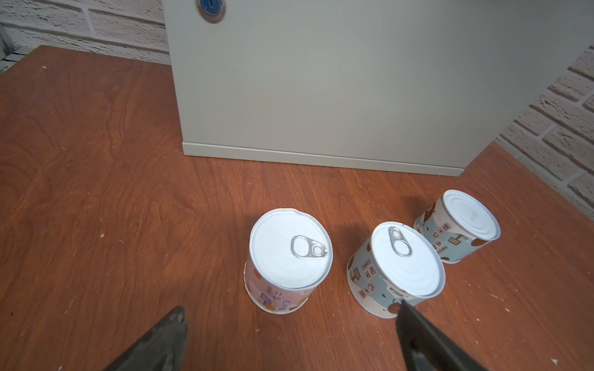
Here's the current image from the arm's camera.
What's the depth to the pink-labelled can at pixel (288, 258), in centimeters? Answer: ~17.9 cm
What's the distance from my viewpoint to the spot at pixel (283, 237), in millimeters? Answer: ~190 mm
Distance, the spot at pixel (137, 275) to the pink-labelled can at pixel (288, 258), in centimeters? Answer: ~14.5 cm
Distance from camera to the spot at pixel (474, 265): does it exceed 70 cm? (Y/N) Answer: N
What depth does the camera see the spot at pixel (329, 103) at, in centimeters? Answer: ~29.4 cm
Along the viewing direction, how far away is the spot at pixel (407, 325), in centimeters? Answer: ~8.3 cm
